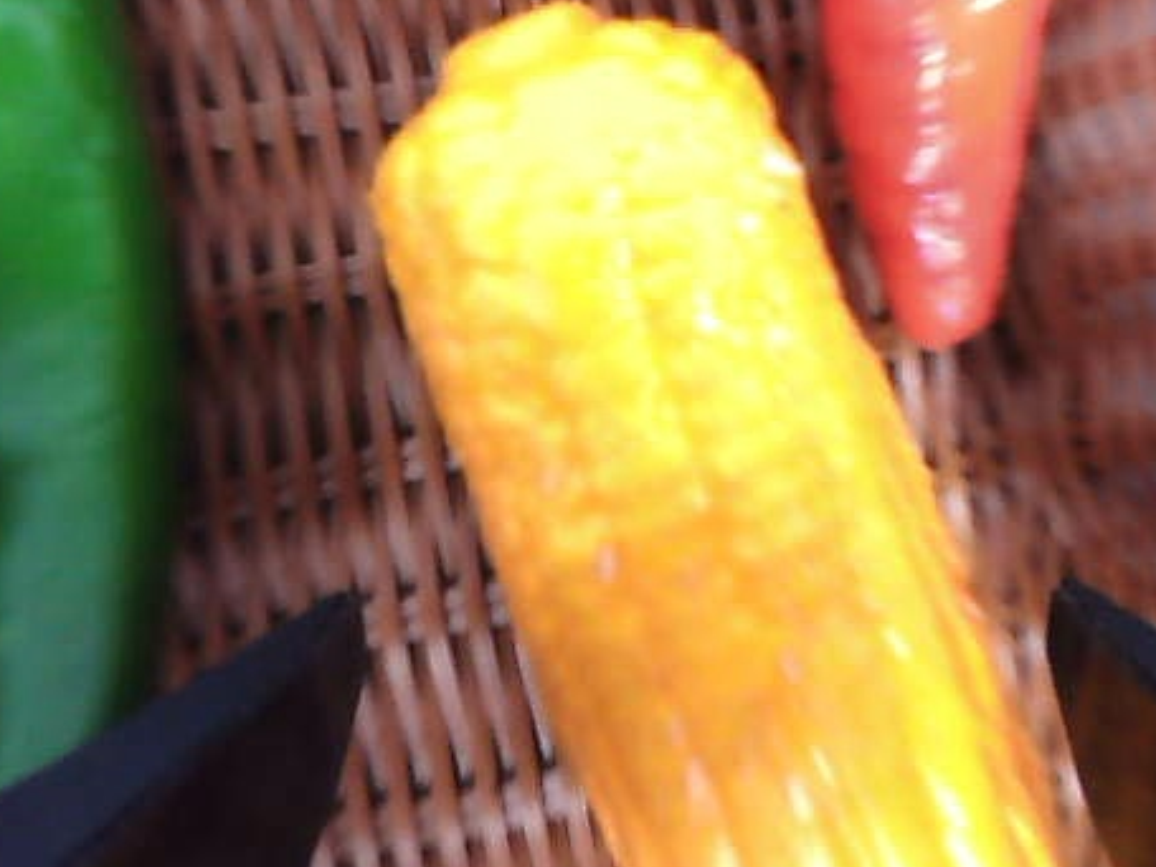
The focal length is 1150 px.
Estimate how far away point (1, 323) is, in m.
0.126
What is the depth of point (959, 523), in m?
0.164
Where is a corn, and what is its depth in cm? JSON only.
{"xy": [751, 624], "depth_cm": 10.8}
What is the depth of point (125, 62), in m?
0.133
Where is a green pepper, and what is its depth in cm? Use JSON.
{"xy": [29, 269], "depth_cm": 12.6}
